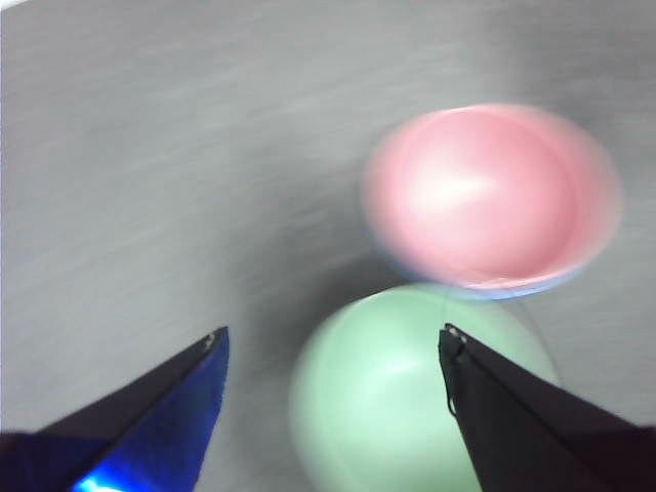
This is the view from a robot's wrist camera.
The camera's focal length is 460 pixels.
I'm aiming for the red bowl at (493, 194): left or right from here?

right

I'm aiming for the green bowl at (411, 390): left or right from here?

right

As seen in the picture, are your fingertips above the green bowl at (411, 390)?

yes

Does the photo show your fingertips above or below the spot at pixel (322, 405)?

above

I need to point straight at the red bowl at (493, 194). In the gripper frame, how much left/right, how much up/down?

right: 5.2 in, then down: 0.9 in

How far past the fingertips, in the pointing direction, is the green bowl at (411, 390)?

6.6 in

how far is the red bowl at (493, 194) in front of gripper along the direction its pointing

10.5 in

